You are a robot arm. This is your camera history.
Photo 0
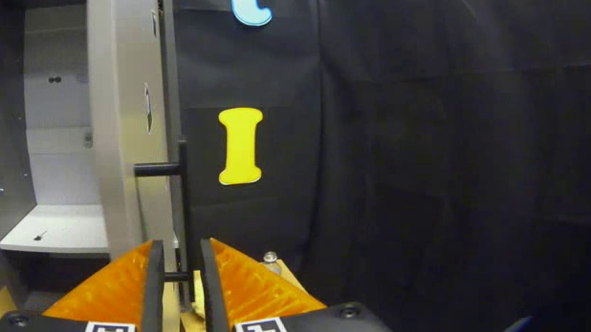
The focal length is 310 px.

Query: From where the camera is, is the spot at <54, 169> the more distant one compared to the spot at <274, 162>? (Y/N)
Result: N.
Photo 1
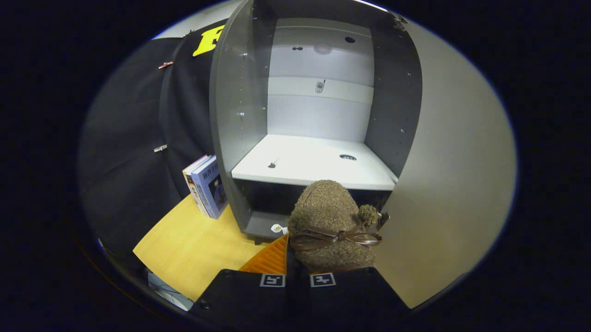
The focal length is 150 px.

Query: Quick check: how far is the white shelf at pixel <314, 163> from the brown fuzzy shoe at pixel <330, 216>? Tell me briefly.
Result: Estimated: 206 millimetres.
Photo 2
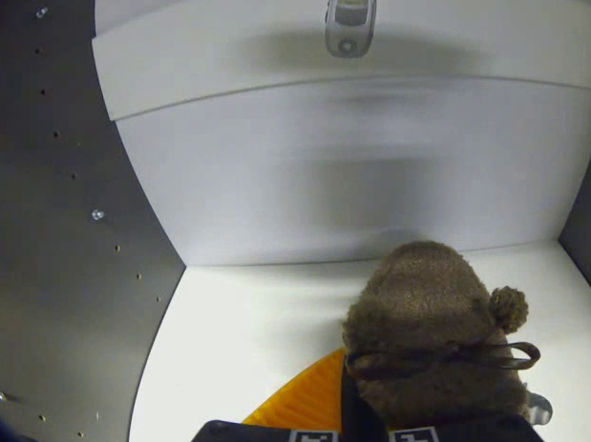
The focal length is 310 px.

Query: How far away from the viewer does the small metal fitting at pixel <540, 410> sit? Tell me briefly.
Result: Looks like 103 millimetres.
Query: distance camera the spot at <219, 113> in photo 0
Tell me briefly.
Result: Depth: 990 millimetres.
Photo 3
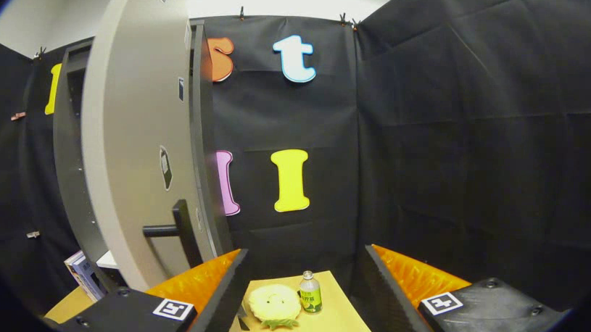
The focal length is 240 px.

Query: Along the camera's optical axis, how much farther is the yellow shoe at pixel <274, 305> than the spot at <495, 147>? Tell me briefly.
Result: Just about 51 millimetres.
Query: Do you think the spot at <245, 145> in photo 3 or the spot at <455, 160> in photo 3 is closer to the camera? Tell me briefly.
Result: Closer: the spot at <455, 160> in photo 3
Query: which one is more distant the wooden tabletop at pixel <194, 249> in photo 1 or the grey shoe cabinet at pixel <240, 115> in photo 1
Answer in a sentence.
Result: The wooden tabletop lies farther out.
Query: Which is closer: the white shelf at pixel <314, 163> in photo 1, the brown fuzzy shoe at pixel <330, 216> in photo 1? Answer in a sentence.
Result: The brown fuzzy shoe sits closer.
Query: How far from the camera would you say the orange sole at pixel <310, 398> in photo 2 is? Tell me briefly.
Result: About 95 millimetres from the camera.
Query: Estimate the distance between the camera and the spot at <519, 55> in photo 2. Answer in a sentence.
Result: The camera is 115 millimetres from the spot at <519, 55> in photo 2.
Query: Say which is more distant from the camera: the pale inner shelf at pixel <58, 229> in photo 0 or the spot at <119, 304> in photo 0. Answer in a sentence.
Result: I'd go with the pale inner shelf at pixel <58, 229> in photo 0.
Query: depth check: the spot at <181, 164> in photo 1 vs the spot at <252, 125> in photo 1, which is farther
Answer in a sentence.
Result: The spot at <181, 164> in photo 1 is deeper.
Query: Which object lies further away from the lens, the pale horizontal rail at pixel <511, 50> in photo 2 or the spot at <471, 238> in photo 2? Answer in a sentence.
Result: The spot at <471, 238> in photo 2 is the farther one.
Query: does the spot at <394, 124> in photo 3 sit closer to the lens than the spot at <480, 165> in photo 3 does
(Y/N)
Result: N.
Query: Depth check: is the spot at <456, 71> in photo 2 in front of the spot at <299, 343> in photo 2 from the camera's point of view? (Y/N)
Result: Y.
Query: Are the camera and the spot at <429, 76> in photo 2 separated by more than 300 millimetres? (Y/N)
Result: N.
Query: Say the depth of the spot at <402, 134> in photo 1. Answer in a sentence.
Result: It's roughly 265 millimetres from the lens.
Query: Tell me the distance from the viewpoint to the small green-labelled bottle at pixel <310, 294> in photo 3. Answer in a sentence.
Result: Its depth is about 320 millimetres.
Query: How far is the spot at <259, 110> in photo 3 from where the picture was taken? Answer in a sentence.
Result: Its depth is about 519 millimetres.
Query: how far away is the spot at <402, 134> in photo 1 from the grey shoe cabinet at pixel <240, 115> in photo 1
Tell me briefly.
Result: Around 347 millimetres, point to point.
